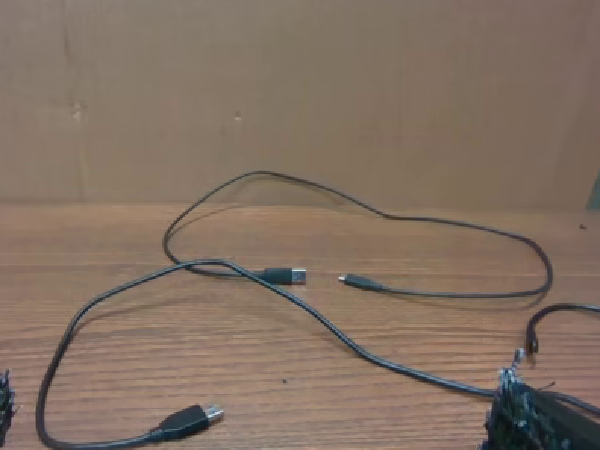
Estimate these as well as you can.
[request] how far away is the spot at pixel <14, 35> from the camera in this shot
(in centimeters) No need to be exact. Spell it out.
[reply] fifty-two centimetres
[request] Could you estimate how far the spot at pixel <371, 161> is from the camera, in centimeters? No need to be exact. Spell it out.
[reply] sixty-three centimetres
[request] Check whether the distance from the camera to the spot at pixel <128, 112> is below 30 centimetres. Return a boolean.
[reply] false
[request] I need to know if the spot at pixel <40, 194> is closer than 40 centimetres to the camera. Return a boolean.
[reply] false
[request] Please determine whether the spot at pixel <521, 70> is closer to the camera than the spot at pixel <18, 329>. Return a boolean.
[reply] false
